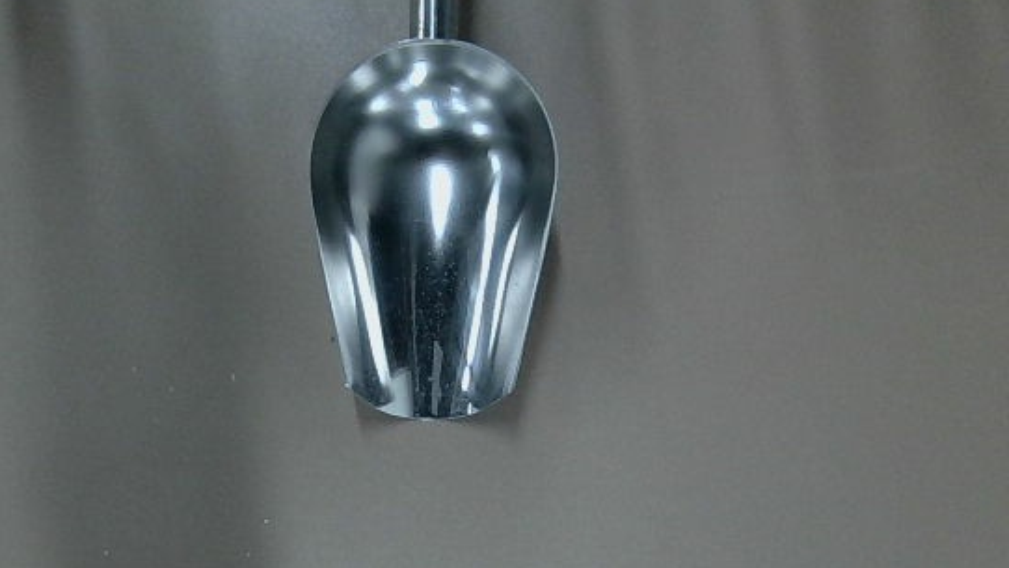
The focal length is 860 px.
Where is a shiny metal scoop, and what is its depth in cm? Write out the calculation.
Pixel: (432, 161)
Endpoints: (313, 191), (553, 191)
Span in pixels = 553 - 313 = 240 px
Actual span ≈ 9.3 cm
Distance from the camera = focal length * actual span / span in pixels = 860 * 9.3 / 240 = 33.3 cm
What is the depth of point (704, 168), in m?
0.369
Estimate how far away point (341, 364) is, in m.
0.370
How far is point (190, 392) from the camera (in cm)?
37.1
